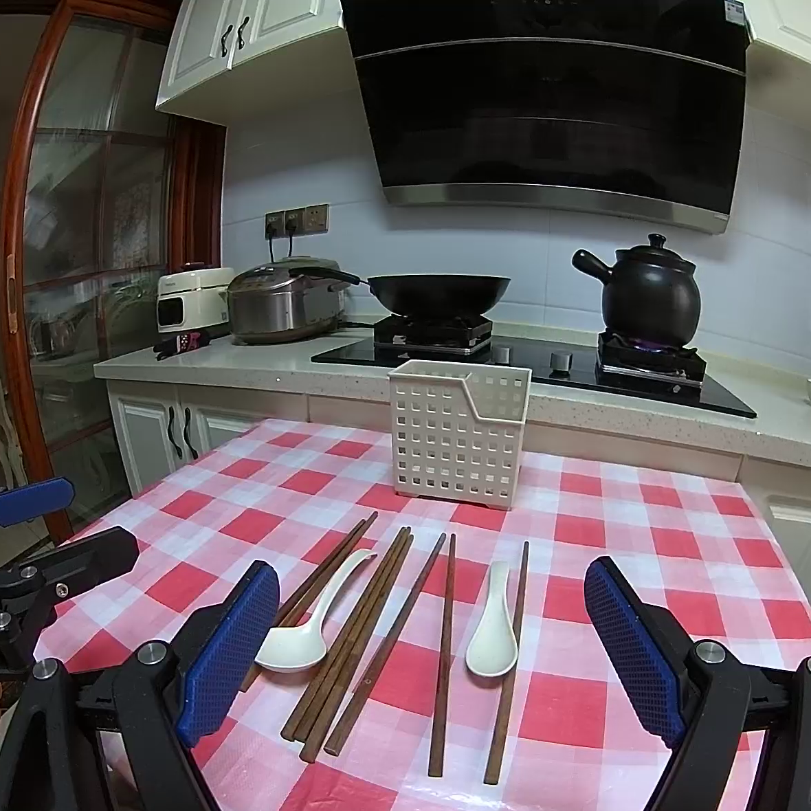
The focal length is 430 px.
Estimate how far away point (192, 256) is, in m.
1.29
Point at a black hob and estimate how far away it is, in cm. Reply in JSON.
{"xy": [592, 376], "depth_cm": 67.8}
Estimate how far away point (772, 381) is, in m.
0.89
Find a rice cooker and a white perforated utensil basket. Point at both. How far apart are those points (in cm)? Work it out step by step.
Rice cooker: pixel (191, 302), depth ≈ 104.4 cm
White perforated utensil basket: pixel (458, 417), depth ≈ 44.4 cm
Difference in the image plane ≈ 84.3 cm
Depth difference = 104.4 − 44.4 = 60.0 cm
Distance = √(difference in the image plane² + depth difference²) = √(84.3² + 60.0²) = 103.5 cm
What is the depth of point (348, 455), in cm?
61.0
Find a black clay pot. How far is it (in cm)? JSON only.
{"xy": [649, 296], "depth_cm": 66.9}
